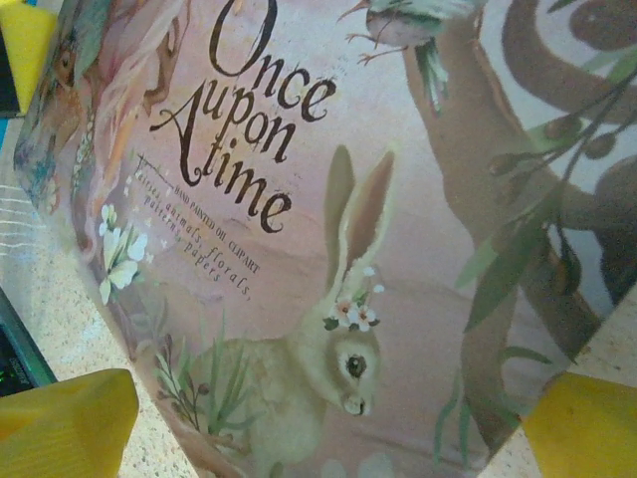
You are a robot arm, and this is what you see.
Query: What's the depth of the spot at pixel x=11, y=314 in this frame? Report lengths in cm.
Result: about 42.2 cm
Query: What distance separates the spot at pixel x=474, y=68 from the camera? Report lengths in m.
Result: about 0.070 m
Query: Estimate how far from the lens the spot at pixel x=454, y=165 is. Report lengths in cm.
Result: about 6.9 cm
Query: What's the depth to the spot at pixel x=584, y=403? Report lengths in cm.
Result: about 7.2 cm
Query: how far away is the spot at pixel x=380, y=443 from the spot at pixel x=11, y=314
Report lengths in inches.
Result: about 19.5 in
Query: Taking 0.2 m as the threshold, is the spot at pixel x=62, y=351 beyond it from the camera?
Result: yep
